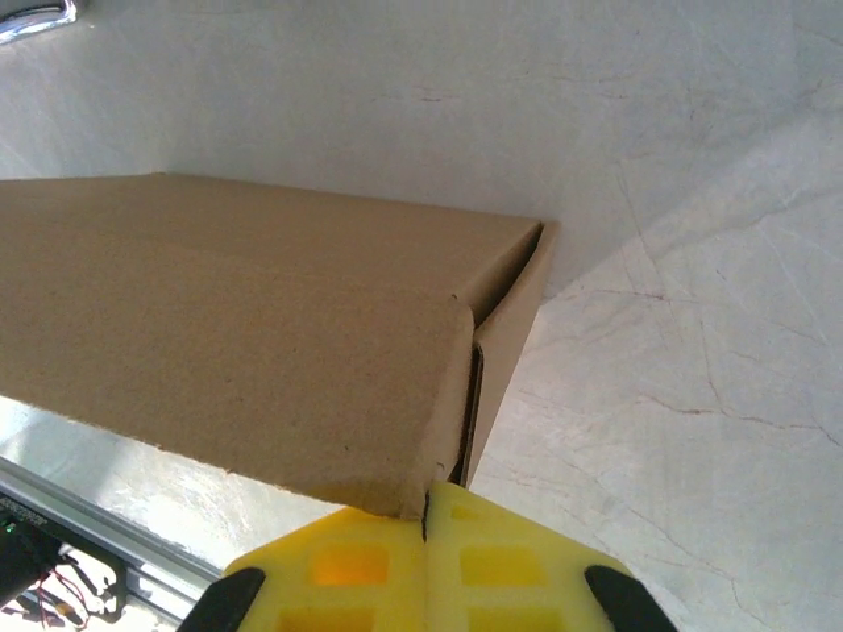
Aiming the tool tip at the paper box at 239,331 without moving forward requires 3.5cm to the left and 2.6cm up.
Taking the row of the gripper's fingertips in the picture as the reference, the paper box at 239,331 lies above it.
